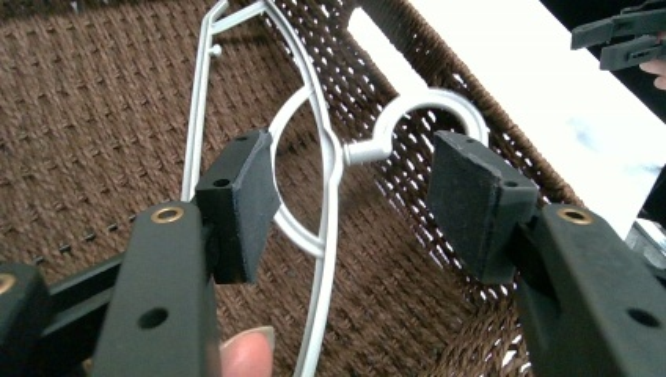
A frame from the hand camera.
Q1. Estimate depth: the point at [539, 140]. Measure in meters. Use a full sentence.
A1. The range from the camera to the point at [539, 140] is 0.417 m.

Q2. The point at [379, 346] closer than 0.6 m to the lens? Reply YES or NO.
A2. YES

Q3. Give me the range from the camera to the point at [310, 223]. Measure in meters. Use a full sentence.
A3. Seen from the camera, the point at [310, 223] lies at a depth of 0.245 m.

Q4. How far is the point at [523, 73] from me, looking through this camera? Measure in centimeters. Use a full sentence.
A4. Relative to the camera, the point at [523, 73] sits at a depth of 48.0 cm.

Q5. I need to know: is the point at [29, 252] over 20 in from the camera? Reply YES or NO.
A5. NO

